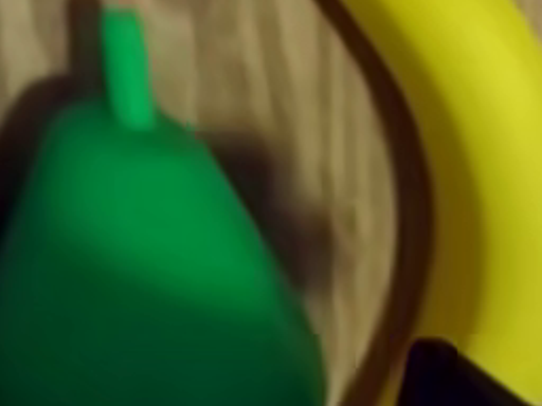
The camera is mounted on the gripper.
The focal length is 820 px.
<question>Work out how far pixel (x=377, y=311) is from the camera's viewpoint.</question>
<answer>20.3 cm</answer>
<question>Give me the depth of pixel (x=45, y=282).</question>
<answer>12.9 cm</answer>
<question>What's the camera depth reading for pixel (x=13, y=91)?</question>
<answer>15.9 cm</answer>
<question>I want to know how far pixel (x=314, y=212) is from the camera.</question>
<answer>19.0 cm</answer>
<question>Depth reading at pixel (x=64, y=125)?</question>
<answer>14.3 cm</answer>
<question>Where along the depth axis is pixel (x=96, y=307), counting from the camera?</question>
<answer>12.7 cm</answer>
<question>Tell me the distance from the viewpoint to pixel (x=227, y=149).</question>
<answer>17.9 cm</answer>
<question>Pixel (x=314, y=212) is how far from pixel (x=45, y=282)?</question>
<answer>7.7 cm</answer>
